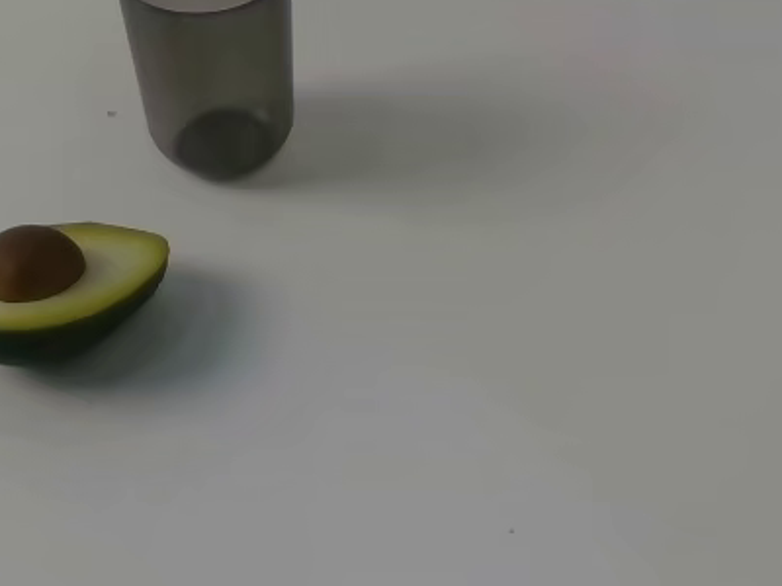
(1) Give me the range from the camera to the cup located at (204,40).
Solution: Its depth is about 443 mm.
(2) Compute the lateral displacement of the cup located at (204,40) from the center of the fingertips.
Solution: Roughly 54 mm to the left for the cup located at (204,40).
